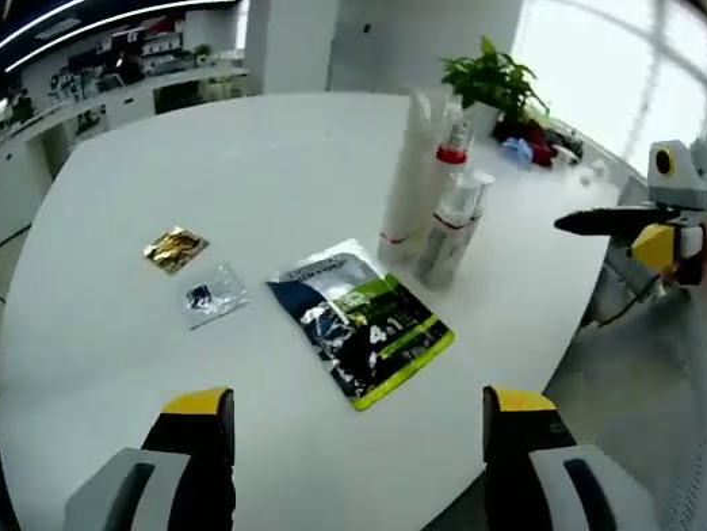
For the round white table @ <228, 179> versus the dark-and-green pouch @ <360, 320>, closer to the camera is the dark-and-green pouch.
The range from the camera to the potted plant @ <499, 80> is 76 cm.
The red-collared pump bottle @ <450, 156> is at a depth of 26 cm.
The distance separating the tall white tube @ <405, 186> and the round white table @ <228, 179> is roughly 30 cm.
